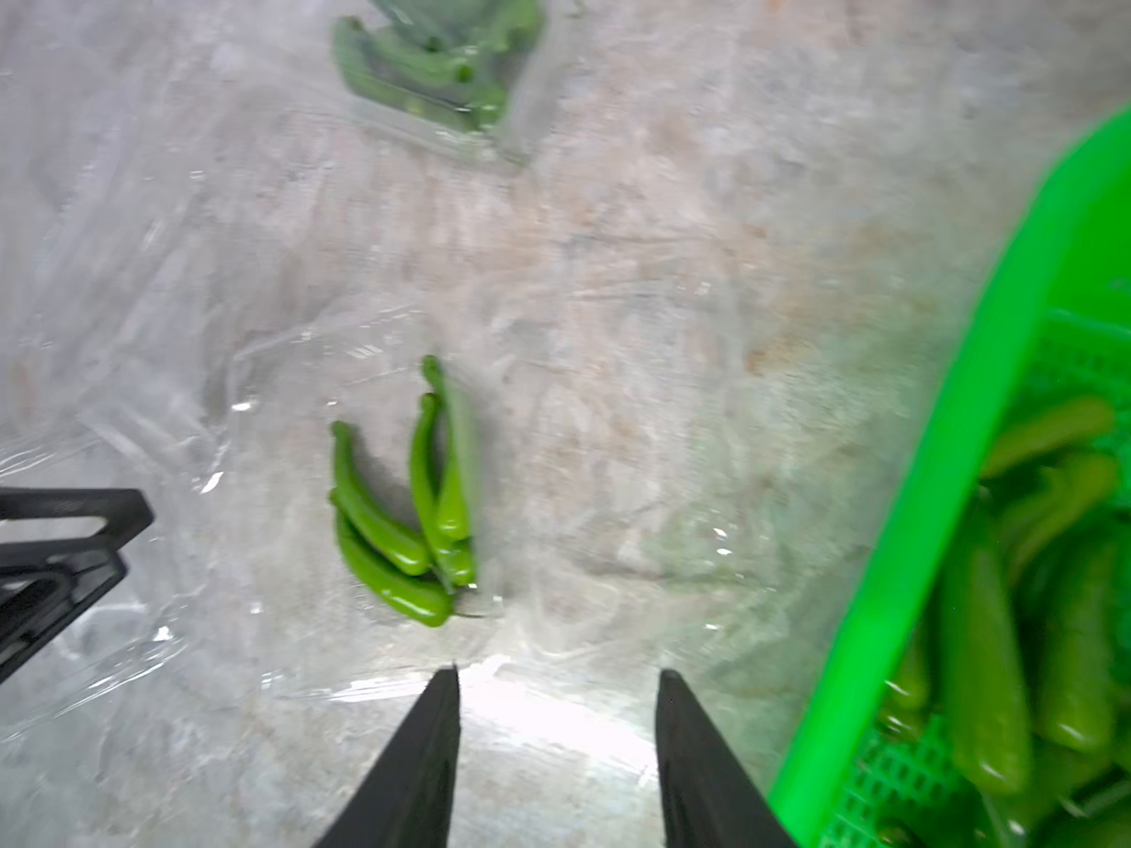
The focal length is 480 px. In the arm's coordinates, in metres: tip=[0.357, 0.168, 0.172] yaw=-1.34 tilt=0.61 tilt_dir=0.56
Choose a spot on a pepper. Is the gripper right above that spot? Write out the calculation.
Pepper: pixel (399, 543)
Where the gripper would land: (639, 562)
Offset right in the image ≈ -0.129 m
Offset up in the image ≈ 0.008 m
Image right, in the arm's axes = (cos(yaw), sin(yaw)) = (cos(-1.34), sin(-1.34)) = (0.229, -0.973)
Image up, in the arm's axes = (-sin(yaw), cos(yaw)) = (0.973, 0.229)
Move = offset right * image right + offset up * image up = -0.129 * (0.229, -0.973) + 0.008 * (0.973, 0.229) = (-0.022, 0.127) m
New position = tip + move = (0.357, 0.168) + (-0.022, 0.127) = (0.335, 0.295) m
Length of the move = sqrt((-0.022)^2 + 0.127^2) = 0.129 m
Lined up (within 0.02 m)? 0.129 >= 0.02, so no
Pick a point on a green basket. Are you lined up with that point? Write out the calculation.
Green basket: pixel (1125, 307)
Where the gripper would land: (639, 562)
Offset right in the image ≈ 0.204 m
Offset up in the image ≈ 0.109 m
Image right, in the arm's axes = (cos(yaw), sin(yaw)) = (cos(-1.34), sin(-1.34)) = (0.229, -0.973)
Image up, in the arm's axes = (-sin(yaw), cos(yaw)) = (0.973, 0.229)
Move = offset right * image right + offset up * image up = 0.204 * (0.229, -0.973) + 0.109 * (0.973, 0.229) = (0.153, -0.174) m
New position = tip + move = (0.357, 0.168) + (0.153, -0.174) = (0.510, -0.006) m
Length of the move = sqrt(0.153^2 + (-0.174)^2) = 0.232 m
Lined up (within 0.02 m)? 0.232 >= 0.02, so no
